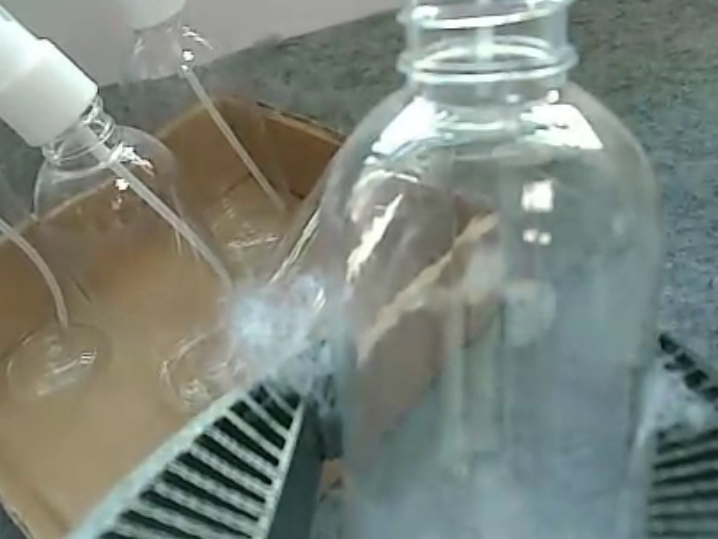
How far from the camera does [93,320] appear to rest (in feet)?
1.016

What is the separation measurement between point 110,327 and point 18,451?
5.5 cm

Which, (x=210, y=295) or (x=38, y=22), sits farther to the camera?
(x=38, y=22)

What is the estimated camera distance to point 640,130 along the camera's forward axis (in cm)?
31.5

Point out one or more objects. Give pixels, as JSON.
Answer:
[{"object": "uncapped bottle", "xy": [497, 254]}]

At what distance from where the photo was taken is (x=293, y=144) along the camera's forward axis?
0.313m

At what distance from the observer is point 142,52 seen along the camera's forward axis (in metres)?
0.257

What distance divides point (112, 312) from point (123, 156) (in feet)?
0.354

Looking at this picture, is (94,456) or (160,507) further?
(94,456)

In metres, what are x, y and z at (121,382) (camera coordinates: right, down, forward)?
(-0.083, 0.039, 0.284)

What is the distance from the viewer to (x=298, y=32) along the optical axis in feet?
1.459

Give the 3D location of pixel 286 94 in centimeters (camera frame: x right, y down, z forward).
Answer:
(-3.7, -8.8, 40.2)

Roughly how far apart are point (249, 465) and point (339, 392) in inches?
0.75

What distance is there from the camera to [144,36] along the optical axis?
0.253 meters

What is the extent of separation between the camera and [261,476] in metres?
0.102

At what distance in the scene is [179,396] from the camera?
0.273m

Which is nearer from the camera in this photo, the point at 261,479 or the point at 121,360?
the point at 261,479

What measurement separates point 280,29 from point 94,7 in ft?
0.324
